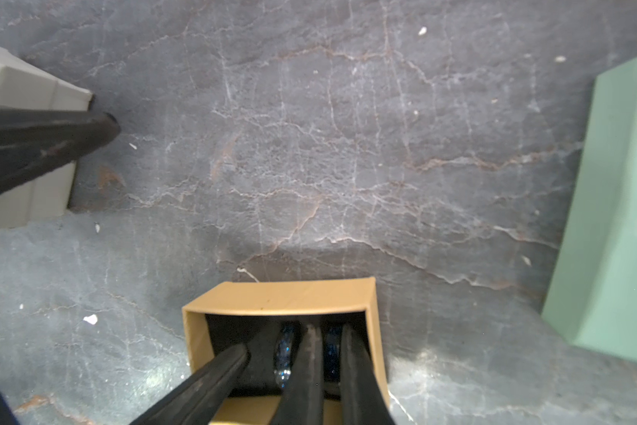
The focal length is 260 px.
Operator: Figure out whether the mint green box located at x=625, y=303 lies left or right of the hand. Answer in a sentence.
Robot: The answer is right.
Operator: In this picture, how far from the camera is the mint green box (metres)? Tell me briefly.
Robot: Close to 0.074 m.
